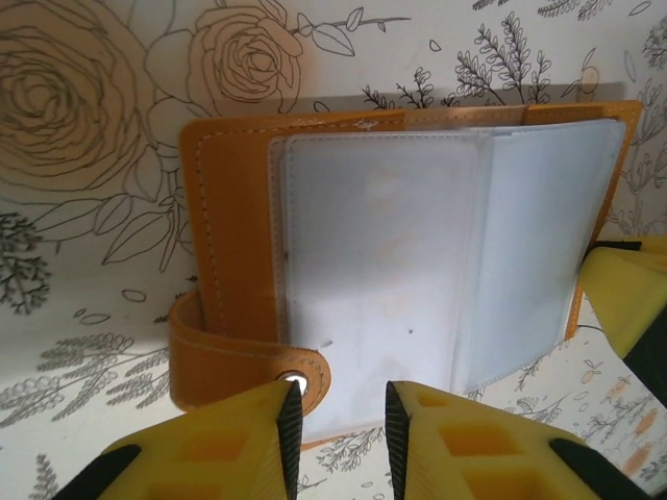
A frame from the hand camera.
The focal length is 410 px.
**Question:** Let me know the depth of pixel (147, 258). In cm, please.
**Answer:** About 9.7 cm.

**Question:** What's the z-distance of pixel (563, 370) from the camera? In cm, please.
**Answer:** Around 20.0 cm.

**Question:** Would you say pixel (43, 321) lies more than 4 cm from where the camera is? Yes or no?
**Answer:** yes

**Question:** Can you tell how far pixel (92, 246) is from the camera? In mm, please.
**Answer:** Pixel (92, 246) sits about 91 mm away.

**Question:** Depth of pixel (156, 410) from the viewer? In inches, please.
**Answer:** Pixel (156, 410) sits about 4.4 in away.

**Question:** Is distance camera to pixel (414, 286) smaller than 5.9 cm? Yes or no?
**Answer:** no

